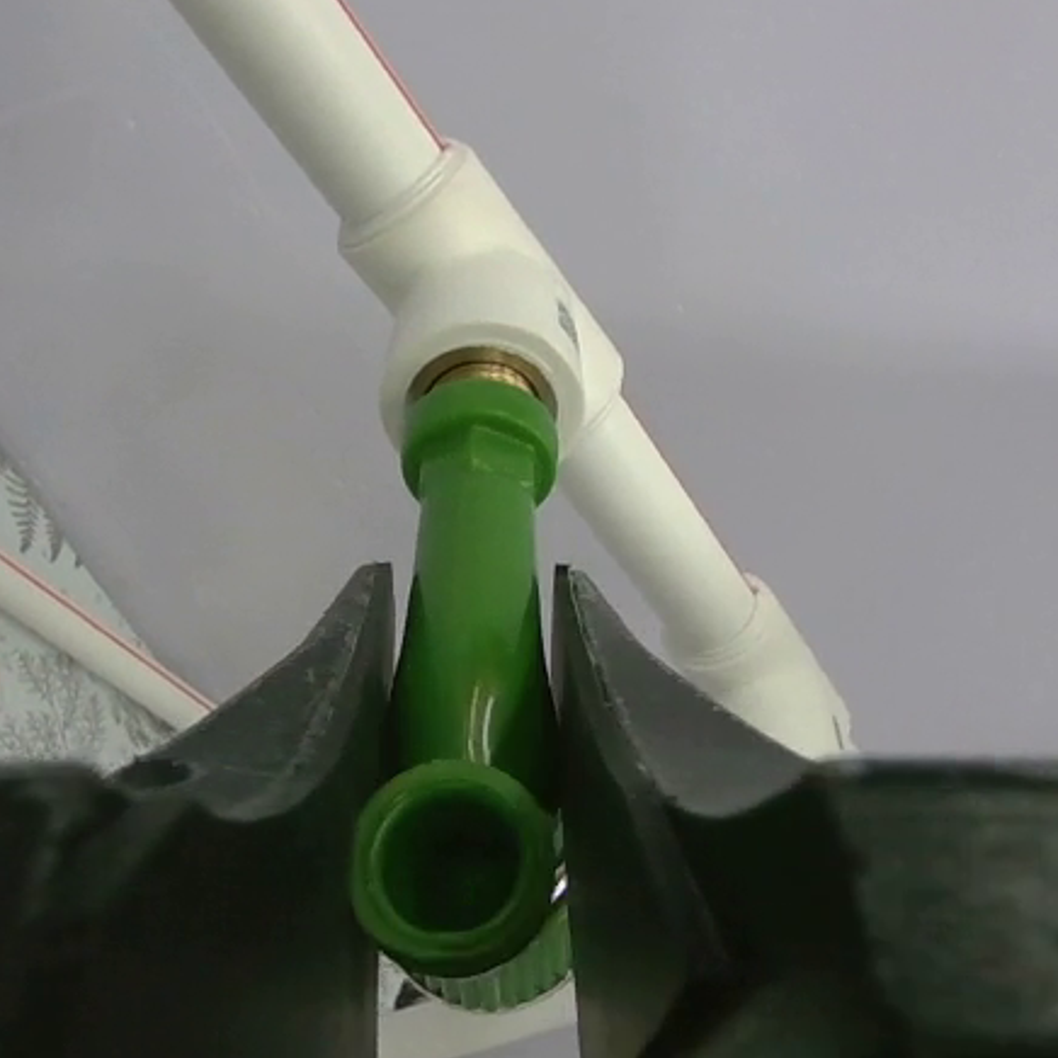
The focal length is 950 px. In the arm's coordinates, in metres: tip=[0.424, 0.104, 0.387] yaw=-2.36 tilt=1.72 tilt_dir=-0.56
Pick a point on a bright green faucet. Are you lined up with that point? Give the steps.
Bright green faucet: at (471, 554)
Spot straight below the gripper: (472, 593)
Gap right in the image ≈ -0.012 m
Gap up in the image ≈ -0.008 m, ignoring height (the point only appears above the landing spot because of the viewpoint)
Image right, in the arm's axes = (cos(yaw), sin(yaw)) = (cos(-2.36), sin(-2.36)) = (-0.710, -0.704)
Image up, in the arm's axes = (-sin(yaw), cos(yaw)) = (0.704, -0.710)
Move = gap right · image right + gap up · image up = -0.012 · (-0.710, -0.704) + (-0.008) · (0.704, -0.710) = (0.003, 0.014) m
New position = tip + move = (0.424, 0.104) + (0.003, 0.014) = (0.427, 0.118) m
Distance to move = √(0.003² + 0.014²) = 0.014 m
Lined up (within 0.02 m)? 0.014 < 0.02, so yes
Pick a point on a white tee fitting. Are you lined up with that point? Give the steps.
White tee fitting: at (479, 297)
Spot straight below the gripper: (472, 593)
Gap right in the image ≈ -0.022 m
Gap up in the image ≈ 0.050 m
Image right, in the arm's axes = (cos(yaw), sin(yaw)) = (cos(-2.36), sin(-2.36)) = (-0.710, -0.704)
Image up, in the arm's axes = (-sin(yaw), cos(yaw)) = (0.704, -0.710)
Move = gap right · image right + gap up · image up = -0.022 · (-0.710, -0.704) + 0.050 · (0.704, -0.710) = (0.051, -0.020) m
New position = tip + move = (0.424, 0.104) + (0.051, -0.020) = (0.475, 0.084) m
Distance to move = √(0.051² + (-0.020)²) = 0.055 m
Lined up (within 0.02 m)? 0.055 ≥ 0.02, so no
